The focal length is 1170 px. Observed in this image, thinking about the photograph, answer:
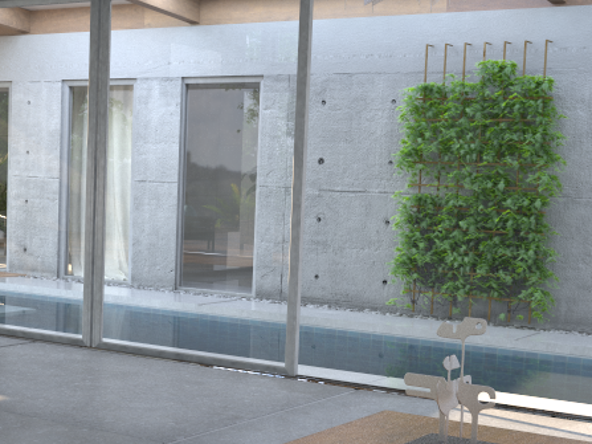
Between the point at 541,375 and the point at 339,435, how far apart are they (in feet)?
15.5

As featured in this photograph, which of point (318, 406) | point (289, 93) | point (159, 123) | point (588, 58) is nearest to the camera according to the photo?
point (318, 406)

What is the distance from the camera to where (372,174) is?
12449 mm

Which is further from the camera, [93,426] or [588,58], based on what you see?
[588,58]

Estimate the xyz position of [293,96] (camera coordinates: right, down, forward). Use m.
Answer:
(-0.02, -0.86, 8.15)

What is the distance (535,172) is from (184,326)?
4.28m

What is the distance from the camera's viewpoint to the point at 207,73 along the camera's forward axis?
850cm

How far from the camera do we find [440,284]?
11882mm

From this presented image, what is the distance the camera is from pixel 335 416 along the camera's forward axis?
22.5 feet

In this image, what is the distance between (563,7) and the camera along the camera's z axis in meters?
11.5

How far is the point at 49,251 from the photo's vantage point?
30.5 feet

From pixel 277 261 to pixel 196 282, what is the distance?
2.33 ft

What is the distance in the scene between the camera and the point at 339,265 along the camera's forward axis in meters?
12.6

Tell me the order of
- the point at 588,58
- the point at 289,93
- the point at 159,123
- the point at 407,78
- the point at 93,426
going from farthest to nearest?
1. the point at 407,78
2. the point at 588,58
3. the point at 159,123
4. the point at 289,93
5. the point at 93,426

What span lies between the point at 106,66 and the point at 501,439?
516cm

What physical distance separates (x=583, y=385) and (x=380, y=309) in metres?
3.83

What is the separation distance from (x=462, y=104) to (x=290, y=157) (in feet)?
13.2

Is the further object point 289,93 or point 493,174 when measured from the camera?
point 493,174

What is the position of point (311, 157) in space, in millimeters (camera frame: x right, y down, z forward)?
(163, -696, 12800)

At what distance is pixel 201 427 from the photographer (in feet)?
20.9

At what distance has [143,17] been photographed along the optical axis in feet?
28.8

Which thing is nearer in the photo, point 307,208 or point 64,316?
point 64,316

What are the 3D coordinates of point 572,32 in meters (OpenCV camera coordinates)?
(2.58, -1.76, 11.41)
